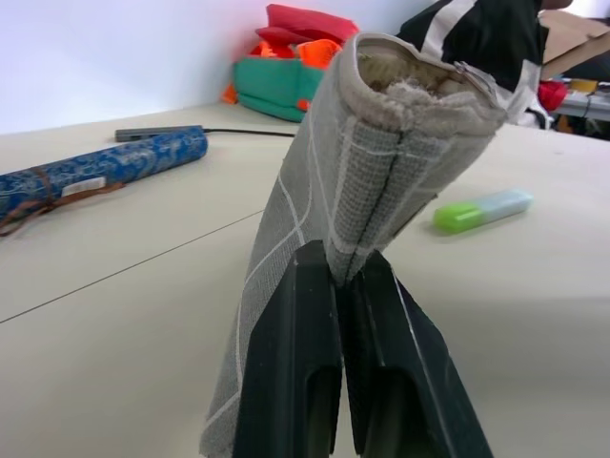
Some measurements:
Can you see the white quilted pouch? No
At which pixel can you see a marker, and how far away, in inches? (476, 211), 12.4 inches
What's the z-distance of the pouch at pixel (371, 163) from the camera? About 2.3 inches
